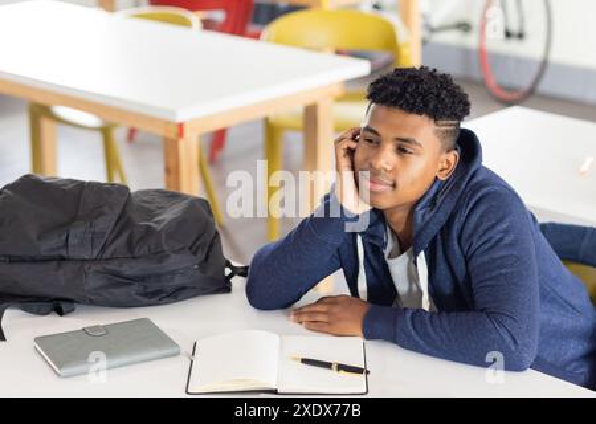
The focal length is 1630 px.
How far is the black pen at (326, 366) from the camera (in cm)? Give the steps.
Opposite edges: (291, 358), (369, 373)
Physical size parallel to the image plane ≈ 13.5 cm
Size in the image = √((369 − 291)² + (373 − 358)²) = 79 px
Distance from the camera = focal length × physical size ÷ size in the image = 1630 × 13.5 ÷ 79 = 278.5 cm
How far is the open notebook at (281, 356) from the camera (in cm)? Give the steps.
Opposite edges: (189, 364), (366, 364)
Physical size parallel to the image plane ≈ 30.3 cm
Size in the image = 366 − 189 = 177 px
Distance from the camera = focal length × physical size ÷ size in the image = 1630 × 30.3 ÷ 177 = 279.0 cm
